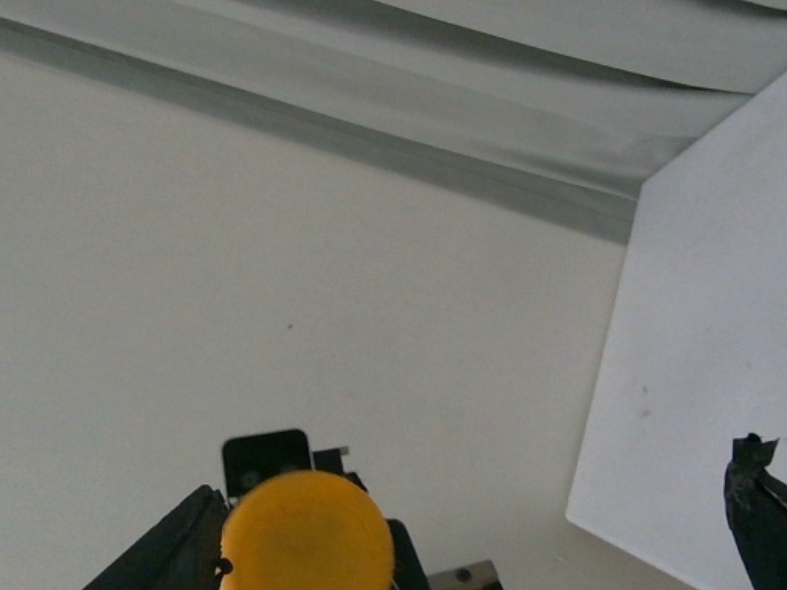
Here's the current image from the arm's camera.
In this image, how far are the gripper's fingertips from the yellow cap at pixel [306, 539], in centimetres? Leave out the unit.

4.2

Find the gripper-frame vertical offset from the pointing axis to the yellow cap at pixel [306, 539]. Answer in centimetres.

down: 2.8

